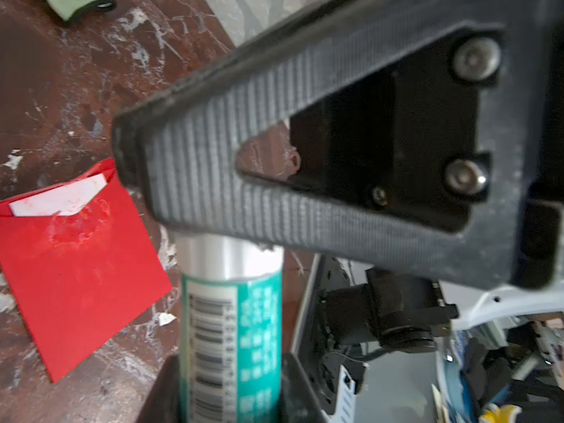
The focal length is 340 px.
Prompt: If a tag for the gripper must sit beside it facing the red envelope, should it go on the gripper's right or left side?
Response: left

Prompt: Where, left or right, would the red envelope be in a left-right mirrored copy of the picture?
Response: right

